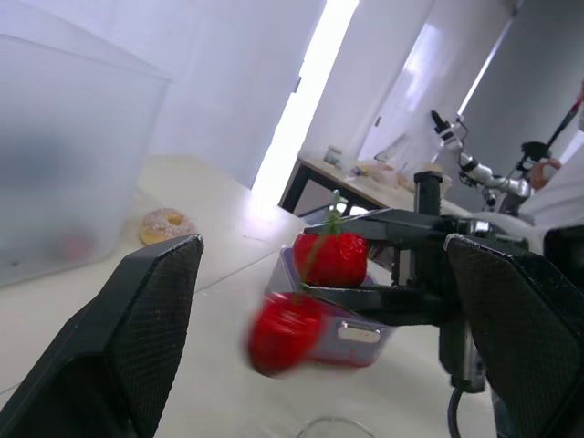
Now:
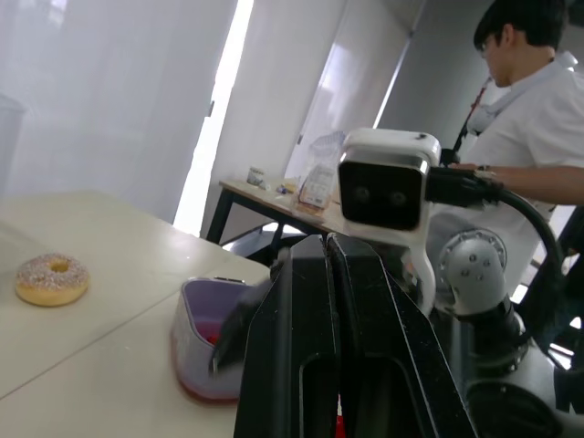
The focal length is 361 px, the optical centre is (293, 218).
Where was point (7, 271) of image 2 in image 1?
[132, 219]
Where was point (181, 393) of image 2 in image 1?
hidden
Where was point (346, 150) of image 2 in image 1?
moved
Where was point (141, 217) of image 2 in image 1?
[232, 184]
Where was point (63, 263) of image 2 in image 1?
[177, 217]
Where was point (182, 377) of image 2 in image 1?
hidden
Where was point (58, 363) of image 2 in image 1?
hidden
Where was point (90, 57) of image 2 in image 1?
[198, 31]
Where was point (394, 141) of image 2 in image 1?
moved
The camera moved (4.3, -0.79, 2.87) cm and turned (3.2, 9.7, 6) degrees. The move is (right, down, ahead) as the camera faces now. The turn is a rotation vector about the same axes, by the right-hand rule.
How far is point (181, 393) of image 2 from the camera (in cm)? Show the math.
Match in image 1: hidden, so can't triangulate
Depth by eye ≈ 36.2 cm
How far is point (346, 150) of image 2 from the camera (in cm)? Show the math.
Match in image 1: it moved, so can't triangulate
Depth by eye ≈ 16.6 cm
